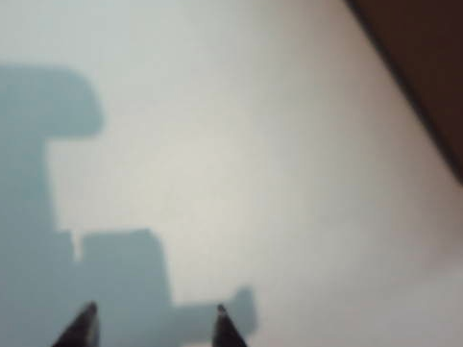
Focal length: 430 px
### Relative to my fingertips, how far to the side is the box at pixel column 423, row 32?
right 9.3 cm

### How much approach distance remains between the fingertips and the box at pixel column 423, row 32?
10.2 cm

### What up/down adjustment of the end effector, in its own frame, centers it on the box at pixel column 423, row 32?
up 3.7 cm

